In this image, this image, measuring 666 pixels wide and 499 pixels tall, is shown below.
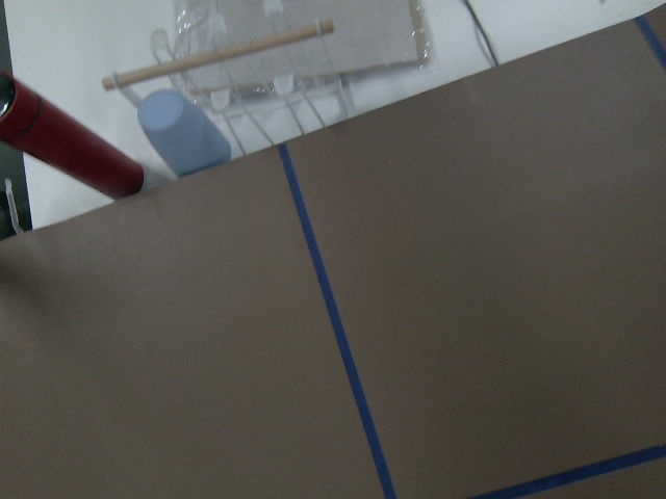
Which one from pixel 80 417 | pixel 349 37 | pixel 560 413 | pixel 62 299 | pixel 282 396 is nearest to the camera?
pixel 560 413

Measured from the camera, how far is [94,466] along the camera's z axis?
0.491 m

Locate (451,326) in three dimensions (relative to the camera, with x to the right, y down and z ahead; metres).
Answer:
(0.112, 0.071, 0.462)

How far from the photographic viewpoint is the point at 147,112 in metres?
0.508

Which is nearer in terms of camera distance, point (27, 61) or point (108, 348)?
point (108, 348)

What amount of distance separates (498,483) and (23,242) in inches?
22.40

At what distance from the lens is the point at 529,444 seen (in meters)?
0.429

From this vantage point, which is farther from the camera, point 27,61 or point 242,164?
point 27,61

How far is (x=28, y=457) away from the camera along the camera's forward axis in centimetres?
50.5

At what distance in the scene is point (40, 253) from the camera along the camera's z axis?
557mm

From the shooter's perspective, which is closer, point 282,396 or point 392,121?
point 282,396

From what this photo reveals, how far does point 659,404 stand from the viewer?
0.418 m

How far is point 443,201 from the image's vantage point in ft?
1.610

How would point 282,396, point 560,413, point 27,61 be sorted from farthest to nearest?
1. point 27,61
2. point 282,396
3. point 560,413

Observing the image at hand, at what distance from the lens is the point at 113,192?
24.07 inches

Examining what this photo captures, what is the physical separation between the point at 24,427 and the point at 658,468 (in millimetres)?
614

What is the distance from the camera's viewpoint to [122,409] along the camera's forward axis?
0.500 metres

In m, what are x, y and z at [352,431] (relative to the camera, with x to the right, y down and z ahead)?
(0.018, 0.170, 0.456)

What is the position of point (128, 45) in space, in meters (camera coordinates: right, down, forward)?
(-0.306, -0.310, 0.722)

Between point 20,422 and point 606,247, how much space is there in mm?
623

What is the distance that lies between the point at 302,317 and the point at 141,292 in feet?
0.598

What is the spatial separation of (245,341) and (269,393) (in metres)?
0.057

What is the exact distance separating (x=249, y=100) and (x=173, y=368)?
367 millimetres
